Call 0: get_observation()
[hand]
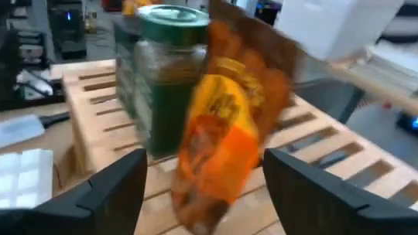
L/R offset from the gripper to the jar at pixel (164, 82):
Left 0.8in.
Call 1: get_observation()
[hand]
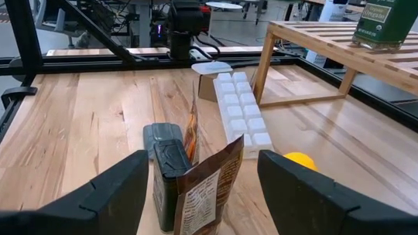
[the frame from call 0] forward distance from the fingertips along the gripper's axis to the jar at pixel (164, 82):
2.0in.
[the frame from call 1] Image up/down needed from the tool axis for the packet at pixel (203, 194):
Down.
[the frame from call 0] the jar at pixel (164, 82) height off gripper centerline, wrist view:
Up 1.0in.
